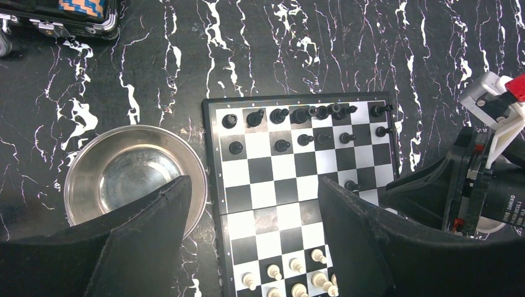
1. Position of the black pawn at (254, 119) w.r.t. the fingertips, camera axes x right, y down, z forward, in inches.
-0.1, -2.3, 7.2
